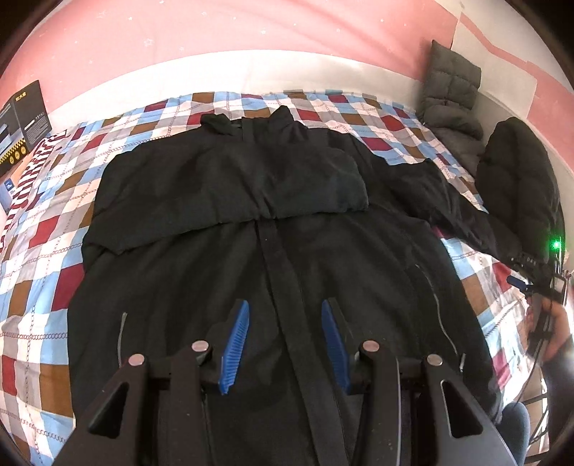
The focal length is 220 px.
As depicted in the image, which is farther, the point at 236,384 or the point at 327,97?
the point at 327,97

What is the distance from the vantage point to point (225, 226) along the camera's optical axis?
0.25m

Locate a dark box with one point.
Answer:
(21, 121)

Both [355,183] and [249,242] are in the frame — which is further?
[355,183]

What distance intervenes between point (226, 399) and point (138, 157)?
1.123 feet

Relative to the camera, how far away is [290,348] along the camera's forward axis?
170mm

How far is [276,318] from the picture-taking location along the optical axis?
18.7cm

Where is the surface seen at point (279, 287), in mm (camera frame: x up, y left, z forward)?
(-38, 5, 204)

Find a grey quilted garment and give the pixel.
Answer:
(452,93)

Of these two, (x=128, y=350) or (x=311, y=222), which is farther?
(x=311, y=222)

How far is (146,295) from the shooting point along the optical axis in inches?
7.42

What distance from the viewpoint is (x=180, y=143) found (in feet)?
1.09

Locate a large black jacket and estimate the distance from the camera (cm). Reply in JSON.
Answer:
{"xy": [272, 229], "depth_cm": 26.5}

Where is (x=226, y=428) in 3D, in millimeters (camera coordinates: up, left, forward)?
(-141, 45, 125)

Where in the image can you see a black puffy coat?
(517, 179)

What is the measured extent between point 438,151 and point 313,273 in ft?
2.46

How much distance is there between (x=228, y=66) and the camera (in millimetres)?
514

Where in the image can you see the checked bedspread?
[46,251]

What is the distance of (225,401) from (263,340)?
0.204 feet

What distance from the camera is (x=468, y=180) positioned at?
518 mm

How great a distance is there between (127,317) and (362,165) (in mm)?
417

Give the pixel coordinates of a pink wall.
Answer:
(251,28)

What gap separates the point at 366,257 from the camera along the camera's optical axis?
241 millimetres
